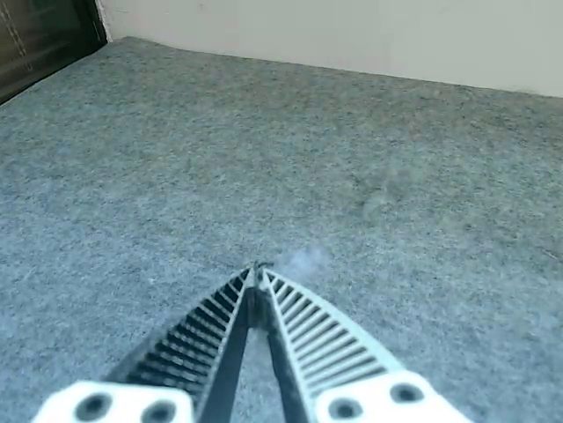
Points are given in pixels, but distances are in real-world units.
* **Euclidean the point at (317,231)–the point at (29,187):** 24 centimetres
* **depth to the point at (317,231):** 28 centimetres
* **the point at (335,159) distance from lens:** 34 centimetres
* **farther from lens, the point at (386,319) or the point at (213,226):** The point at (213,226)
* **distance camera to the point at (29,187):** 33 centimetres
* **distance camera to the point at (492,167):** 32 centimetres
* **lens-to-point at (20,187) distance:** 33 centimetres
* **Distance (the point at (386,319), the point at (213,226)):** 14 centimetres
